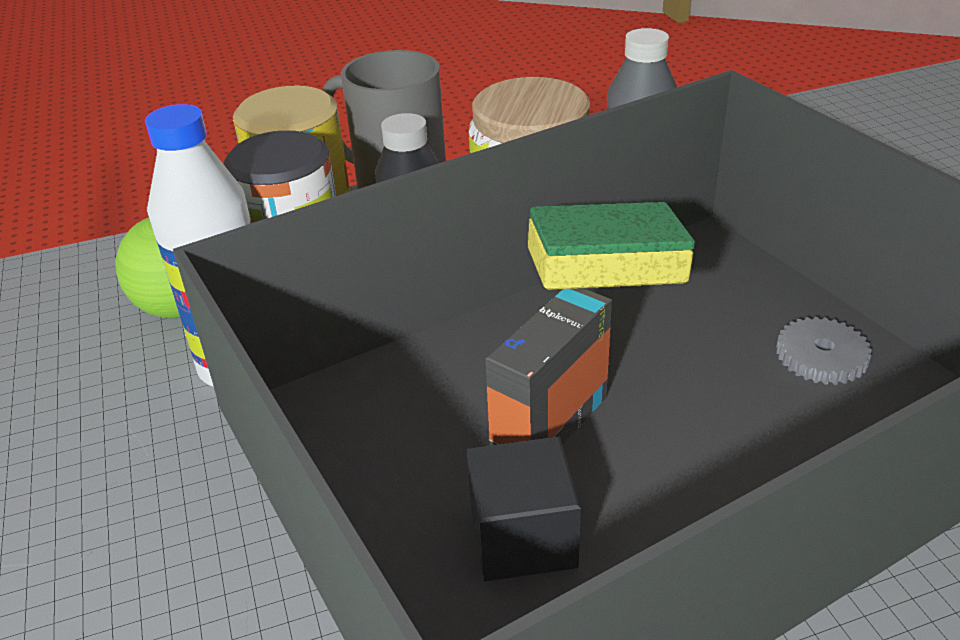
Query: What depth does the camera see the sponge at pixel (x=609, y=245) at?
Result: 51.8 cm
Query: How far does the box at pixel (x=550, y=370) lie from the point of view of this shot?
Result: 49.1 cm
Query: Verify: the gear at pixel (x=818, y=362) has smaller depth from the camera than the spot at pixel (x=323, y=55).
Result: Yes
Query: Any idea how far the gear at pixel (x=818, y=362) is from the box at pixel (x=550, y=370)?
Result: 19.0 cm
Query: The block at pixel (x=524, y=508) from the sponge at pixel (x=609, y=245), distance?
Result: 15.9 cm
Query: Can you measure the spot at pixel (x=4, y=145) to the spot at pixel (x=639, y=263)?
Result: 221.9 cm
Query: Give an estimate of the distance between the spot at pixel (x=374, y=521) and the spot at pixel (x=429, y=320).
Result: 16.7 cm
